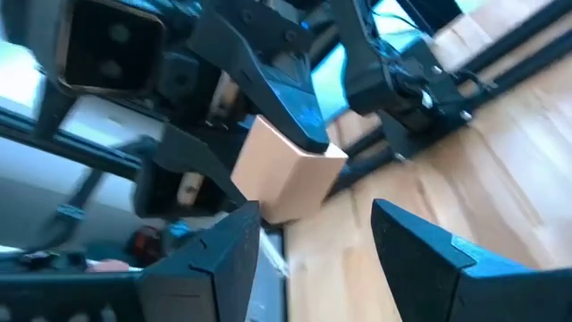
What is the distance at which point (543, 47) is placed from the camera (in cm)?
35.4

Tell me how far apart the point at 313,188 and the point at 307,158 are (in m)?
0.015

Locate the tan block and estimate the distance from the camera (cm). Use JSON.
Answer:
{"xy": [286, 183], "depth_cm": 10.4}

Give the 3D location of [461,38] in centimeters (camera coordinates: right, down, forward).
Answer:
(27.4, -19.6, 46.1)

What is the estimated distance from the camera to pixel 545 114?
33.7 centimetres

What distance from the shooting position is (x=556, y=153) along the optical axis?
31.6cm

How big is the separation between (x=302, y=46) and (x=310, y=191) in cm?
8.1

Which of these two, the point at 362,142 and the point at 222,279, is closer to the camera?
the point at 222,279

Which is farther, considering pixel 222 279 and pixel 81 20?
pixel 81 20

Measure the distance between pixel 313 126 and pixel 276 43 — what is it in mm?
60

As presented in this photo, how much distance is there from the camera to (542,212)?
1.005 feet

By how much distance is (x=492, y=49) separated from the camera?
397 mm

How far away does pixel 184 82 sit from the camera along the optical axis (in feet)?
0.514

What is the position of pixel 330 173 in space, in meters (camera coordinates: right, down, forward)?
(0.015, 0.004, 0.111)

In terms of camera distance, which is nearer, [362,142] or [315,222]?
[362,142]

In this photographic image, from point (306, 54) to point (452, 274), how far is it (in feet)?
0.411

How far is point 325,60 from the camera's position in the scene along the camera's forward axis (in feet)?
2.334

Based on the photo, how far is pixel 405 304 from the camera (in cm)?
8.2
